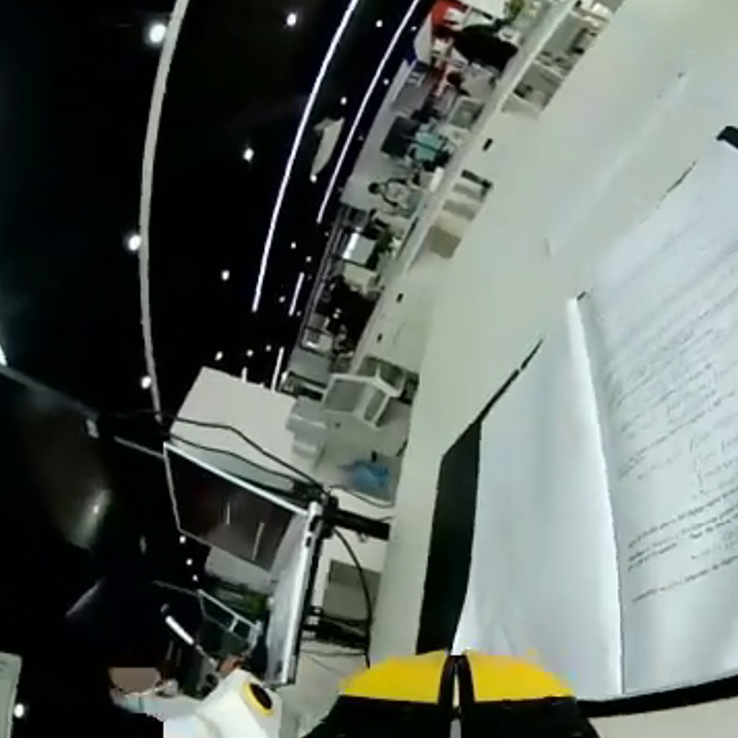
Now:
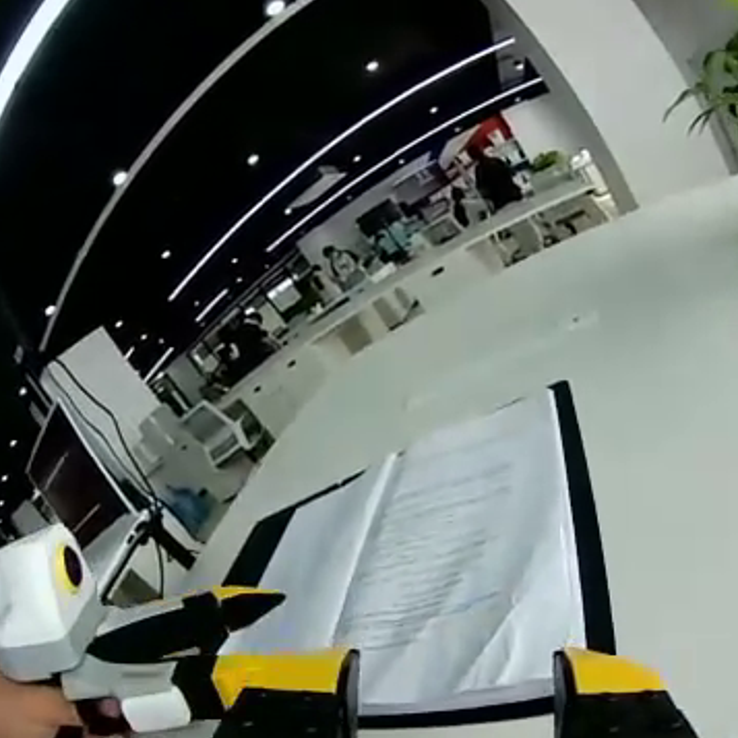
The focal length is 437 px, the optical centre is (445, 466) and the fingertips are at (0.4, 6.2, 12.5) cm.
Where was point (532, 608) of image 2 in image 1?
out of view
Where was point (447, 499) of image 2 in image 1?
[690, 312]
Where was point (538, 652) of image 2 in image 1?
out of view
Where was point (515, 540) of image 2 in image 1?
out of view
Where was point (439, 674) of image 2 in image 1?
out of view
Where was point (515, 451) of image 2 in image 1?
[736, 219]
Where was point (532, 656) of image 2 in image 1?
out of view
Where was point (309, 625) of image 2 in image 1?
[571, 575]
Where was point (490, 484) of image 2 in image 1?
[737, 269]
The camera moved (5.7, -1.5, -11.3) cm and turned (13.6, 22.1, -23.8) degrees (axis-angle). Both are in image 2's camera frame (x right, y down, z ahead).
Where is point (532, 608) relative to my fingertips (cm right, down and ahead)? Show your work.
Match in image 1: out of view, so can't triangulate
Depth ~ 22.3 cm
Right of the camera ~ 4.7 cm
Down from the camera ~ 7.7 cm
From the fingertips = (right, down, depth) - fingertips = (4.7, 7.7, 22.3) - (0.4, 6.2, 12.5) = (4.3, 1.5, 9.8) cm
Between the fingers? no
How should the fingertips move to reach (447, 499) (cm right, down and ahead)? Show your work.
Match in image 1: (690, 312)
Lens distortion: too large to triangulate
Depth ~ 36.1 cm
Right of the camera = (x - centre x) * depth / focal length = (447 - 445) * 36.1 / 437 = 0.2 cm
Down from the camera = (y - centre y) * depth / focal length = (499 - 466) * 36.1 / 437 = 2.7 cm
From the fingertips = (right, down, depth) - fingertips = (0.2, 2.7, 36.1) - (0.4, 6.2, 12.5) = (-0.2, -3.5, 23.6) cm
Between the fingers? no
